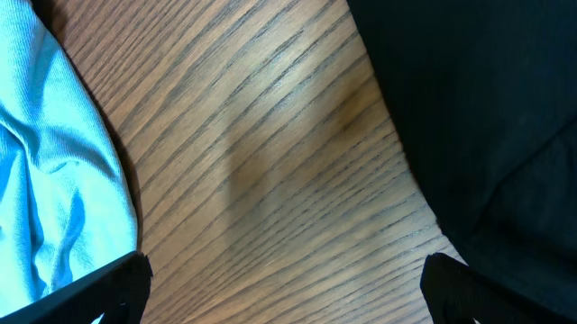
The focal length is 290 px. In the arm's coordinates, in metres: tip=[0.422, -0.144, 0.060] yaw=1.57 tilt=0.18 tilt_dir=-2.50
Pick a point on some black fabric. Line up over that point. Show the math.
Black fabric: at (473, 58)
Spot straight below the gripper: (299, 190)
Error right in the image ≈ 0.076 m
Error up in the image ≈ 0.069 m
Image right, in the arm's axes = (cos(yaw), sin(yaw)) = (cos(1.57), sin(1.57)) = (0.001, 1.000)
Image up, in the arm's axes = (-sin(yaw), cos(yaw)) = (-1.000, 0.001)
Move = error right × image right + error up × image up = 0.076 × (0.001, 1.000) + 0.069 × (-1.000, 0.001) = (-0.069, 0.076) m
Target = tip + move = (0.422, -0.144) + (-0.069, 0.076) = (0.353, -0.068) m
Distance to move = √((-0.069)² + 0.076²) = 0.103 m
Already lined up (within 0.02 m)? 0.103 ≥ 0.02, so no
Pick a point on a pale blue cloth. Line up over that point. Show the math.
Pale blue cloth: at (67, 211)
Spot straight below the gripper: (299, 190)
Error right in the image ≈ -0.145 m
Error up in the image ≈ -0.022 m
Image right, in the arm's axes = (cos(yaw), sin(yaw)) = (cos(1.57), sin(1.57)) = (0.001, 1.000)
Image up, in the arm's axes = (-sin(yaw), cos(yaw)) = (-1.000, 0.001)
Move = error right × image right + error up × image up = -0.145 × (0.001, 1.000) + (-0.022) × (-1.000, 0.001) = (0.022, -0.145) m
Target = tip + move = (0.422, -0.144) + (0.022, -0.145) = (0.444, -0.289) m
Distance to move = √(0.022² + (-0.145)²) = 0.147 m
Already lined up (within 0.02 m)? 0.147 ≥ 0.02, so no
